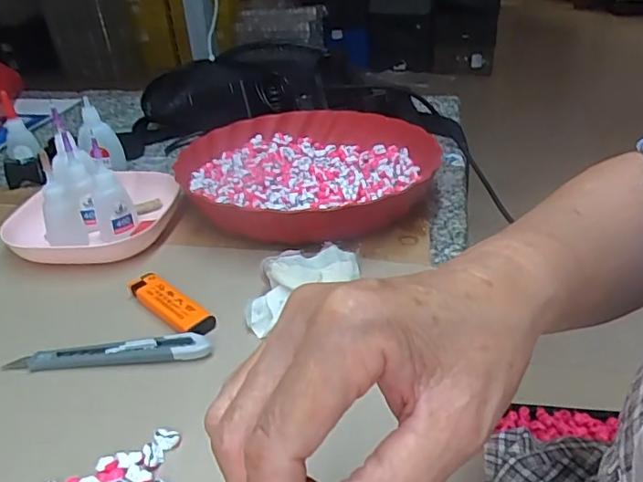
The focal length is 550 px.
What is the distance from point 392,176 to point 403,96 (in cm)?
15.0

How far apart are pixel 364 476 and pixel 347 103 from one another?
543 millimetres

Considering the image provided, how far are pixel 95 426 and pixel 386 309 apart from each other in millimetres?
239

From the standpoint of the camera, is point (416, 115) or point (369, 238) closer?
point (369, 238)

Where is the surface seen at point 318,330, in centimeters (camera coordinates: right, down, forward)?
(-0.1, 2.6, 15.9)

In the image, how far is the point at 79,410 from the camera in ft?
1.115

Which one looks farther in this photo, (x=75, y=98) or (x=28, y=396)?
(x=75, y=98)

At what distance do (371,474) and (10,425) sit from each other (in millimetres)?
278

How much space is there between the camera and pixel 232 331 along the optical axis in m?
0.392

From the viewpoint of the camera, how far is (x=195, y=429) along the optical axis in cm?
31.8

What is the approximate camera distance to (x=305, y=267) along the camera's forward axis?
39.7cm

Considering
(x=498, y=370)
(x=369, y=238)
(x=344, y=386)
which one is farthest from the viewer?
(x=369, y=238)

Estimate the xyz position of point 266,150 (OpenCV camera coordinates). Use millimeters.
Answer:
(-60, -100, 611)

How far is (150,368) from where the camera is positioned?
1.191 feet

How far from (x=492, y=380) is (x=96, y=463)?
22.8cm

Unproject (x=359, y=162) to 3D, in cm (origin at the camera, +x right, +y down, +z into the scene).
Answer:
(4.1, -8.6, 60.1)

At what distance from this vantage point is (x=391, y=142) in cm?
60.2

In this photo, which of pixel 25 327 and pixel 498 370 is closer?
pixel 498 370

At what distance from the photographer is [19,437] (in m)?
0.331

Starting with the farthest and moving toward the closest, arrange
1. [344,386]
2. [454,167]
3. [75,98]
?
[75,98]
[454,167]
[344,386]

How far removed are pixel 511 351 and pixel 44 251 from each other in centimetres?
39.8

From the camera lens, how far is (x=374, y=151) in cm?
59.9

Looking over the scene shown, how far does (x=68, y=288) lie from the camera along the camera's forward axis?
45.4cm
